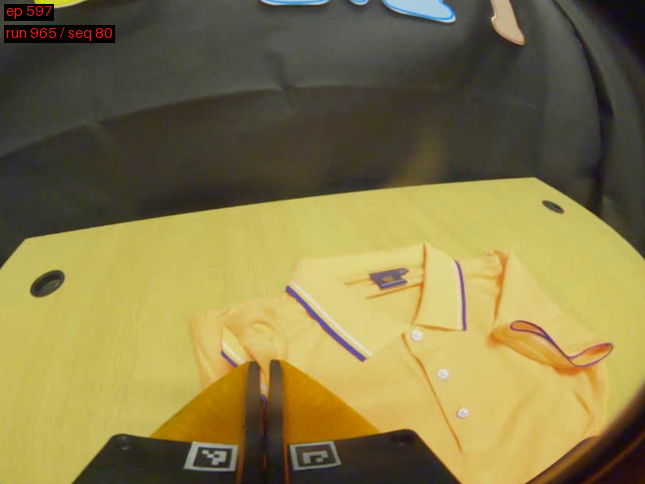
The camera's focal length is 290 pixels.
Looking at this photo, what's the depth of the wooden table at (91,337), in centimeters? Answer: 18.9
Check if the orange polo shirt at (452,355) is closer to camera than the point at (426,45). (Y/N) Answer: Y
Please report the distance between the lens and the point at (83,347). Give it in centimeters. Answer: 17.7
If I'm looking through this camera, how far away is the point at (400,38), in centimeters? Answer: 37.6
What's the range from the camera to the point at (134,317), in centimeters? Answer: 22.1
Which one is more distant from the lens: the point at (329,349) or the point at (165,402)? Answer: point at (329,349)
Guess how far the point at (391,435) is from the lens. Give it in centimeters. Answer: 6.9
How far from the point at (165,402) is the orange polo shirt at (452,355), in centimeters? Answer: 21.7
